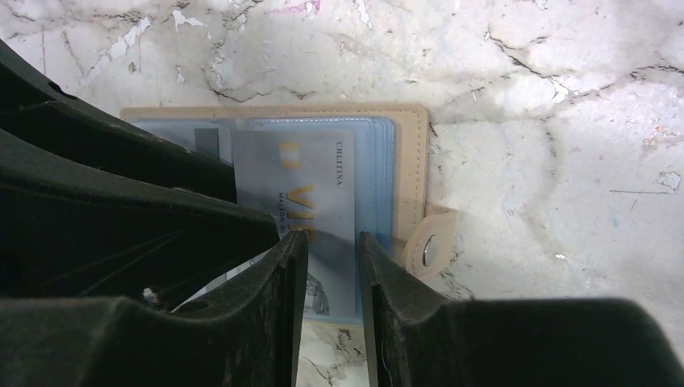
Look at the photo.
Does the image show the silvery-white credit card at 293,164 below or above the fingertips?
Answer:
above
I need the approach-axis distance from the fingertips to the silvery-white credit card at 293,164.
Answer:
24 millimetres
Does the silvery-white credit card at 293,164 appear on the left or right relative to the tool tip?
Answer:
left
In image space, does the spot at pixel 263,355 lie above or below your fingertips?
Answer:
below
